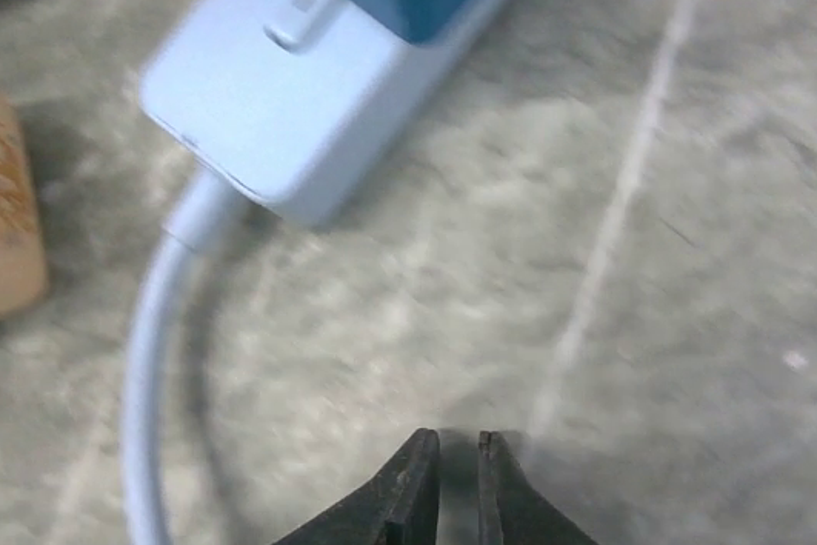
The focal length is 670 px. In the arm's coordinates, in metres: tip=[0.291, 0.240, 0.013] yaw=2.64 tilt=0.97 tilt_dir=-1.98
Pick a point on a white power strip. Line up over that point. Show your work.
White power strip: at (286, 86)
Going straight down, the gripper lands at: (462, 444)
Offset right in the image ~ -0.031 m
Offset up in the image ~ 0.074 m
Image right, in the arm's axes = (cos(yaw), sin(yaw)) = (cos(2.64), sin(2.64)) = (-0.877, 0.481)
Image up, in the arm's axes = (-sin(yaw), cos(yaw)) = (-0.481, -0.877)
Move = offset right * image right + offset up * image up = -0.031 * (-0.877, 0.481) + 0.074 * (-0.481, -0.877) = (-0.008, -0.080) m
Target = tip + move = (0.291, 0.240) + (-0.008, -0.080) = (0.283, 0.160) m
Length of the move = sqrt((-0.008)**2 + (-0.080)**2) = 0.080 m
Lined up already (within 0.02 m)? 0.080 >= 0.02, so no
